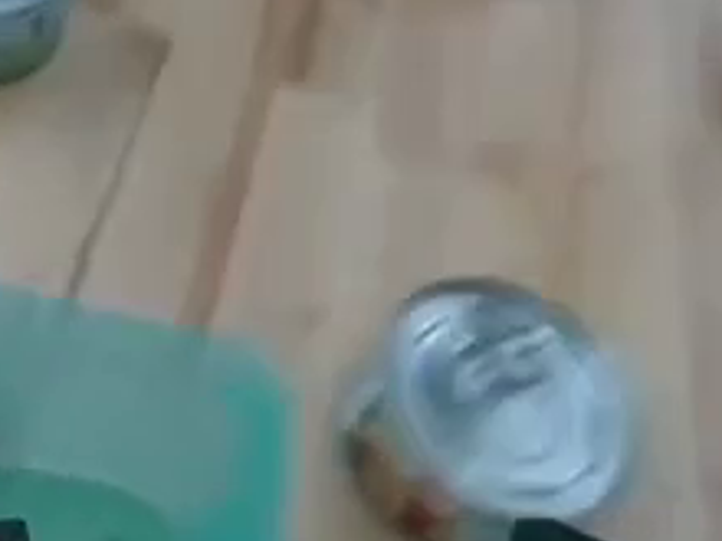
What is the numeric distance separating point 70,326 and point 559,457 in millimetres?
152

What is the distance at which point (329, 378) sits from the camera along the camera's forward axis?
0.347 m

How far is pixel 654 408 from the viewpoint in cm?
39.8

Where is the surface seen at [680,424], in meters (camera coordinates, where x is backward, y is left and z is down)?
(-0.396, -0.111, 0.056)

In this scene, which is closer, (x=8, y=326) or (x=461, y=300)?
(x=8, y=326)

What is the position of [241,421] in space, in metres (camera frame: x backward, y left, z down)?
(-0.259, 0.030, 0.037)

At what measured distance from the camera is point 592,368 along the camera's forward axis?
0.346 metres

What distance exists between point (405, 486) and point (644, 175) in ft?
0.754

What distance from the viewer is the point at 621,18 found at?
0.560 metres

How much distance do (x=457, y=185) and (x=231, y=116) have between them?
3.66 inches

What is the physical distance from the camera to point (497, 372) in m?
0.332

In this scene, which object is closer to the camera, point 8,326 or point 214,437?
point 8,326

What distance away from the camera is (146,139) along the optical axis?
384mm

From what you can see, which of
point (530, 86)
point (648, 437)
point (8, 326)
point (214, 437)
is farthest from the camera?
point (530, 86)

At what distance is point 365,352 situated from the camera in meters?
0.360

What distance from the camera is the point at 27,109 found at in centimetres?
37.1

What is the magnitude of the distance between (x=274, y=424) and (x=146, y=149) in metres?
0.166

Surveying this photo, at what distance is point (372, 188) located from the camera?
16.26 inches

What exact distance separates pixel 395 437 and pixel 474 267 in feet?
0.382

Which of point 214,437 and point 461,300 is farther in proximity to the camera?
point 461,300

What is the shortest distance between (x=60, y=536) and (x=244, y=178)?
16.1 cm

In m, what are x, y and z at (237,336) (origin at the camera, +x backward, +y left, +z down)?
(-0.344, 0.041, 0.022)

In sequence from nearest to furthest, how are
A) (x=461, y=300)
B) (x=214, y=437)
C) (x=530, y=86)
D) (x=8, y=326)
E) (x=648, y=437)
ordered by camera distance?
(x=8, y=326) → (x=214, y=437) → (x=461, y=300) → (x=648, y=437) → (x=530, y=86)
